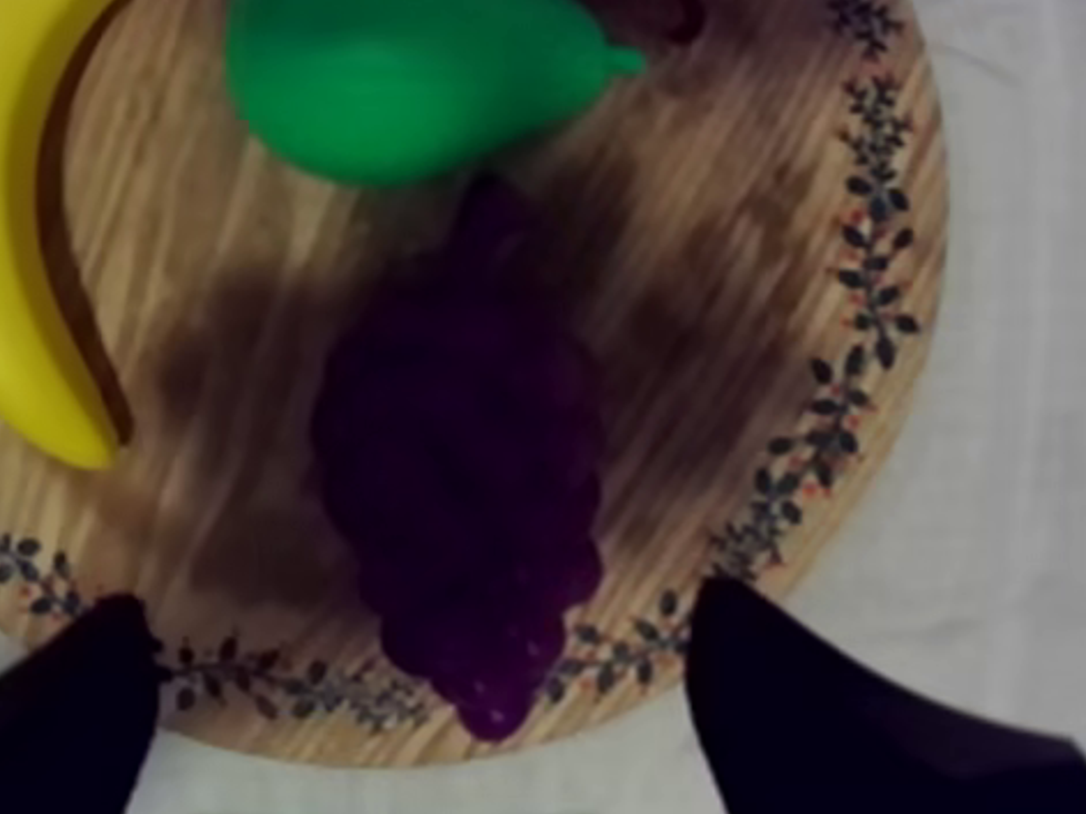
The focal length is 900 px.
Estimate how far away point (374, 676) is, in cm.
22.9
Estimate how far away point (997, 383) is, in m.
0.23
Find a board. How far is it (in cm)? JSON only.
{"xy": [743, 250], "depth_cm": 21.5}
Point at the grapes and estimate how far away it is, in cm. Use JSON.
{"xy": [462, 469], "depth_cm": 18.0}
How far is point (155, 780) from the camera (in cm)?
24.5
